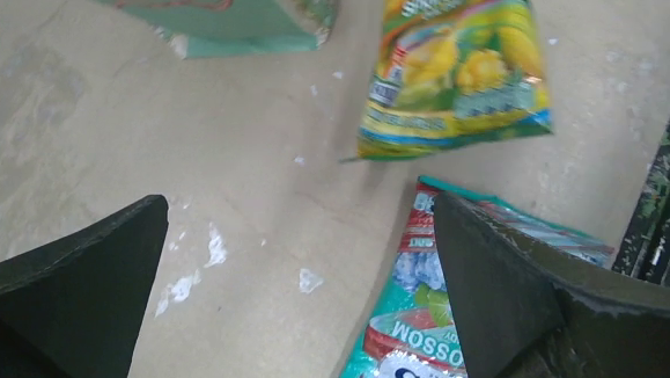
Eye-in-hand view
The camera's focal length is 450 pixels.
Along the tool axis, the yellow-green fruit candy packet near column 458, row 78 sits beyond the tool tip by 9 centimeters.
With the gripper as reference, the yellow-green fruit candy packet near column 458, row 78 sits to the right.
